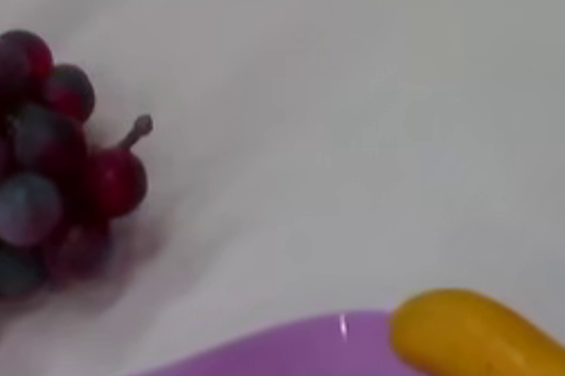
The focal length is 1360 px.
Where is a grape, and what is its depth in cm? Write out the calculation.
Pixel: (23, 208)
Endpoints: (0, 184), (49, 233)
Apparent span = sqrt((49 - 0)^2 + (233 - 184)^2) = 69 px
Real span: about 1.8 cm
Depth = focal length * real span / apparent span = 1360 * 1.8 / 69 = 35.5 cm
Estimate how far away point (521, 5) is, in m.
0.44
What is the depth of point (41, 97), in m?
0.39
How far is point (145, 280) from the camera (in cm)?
38.3
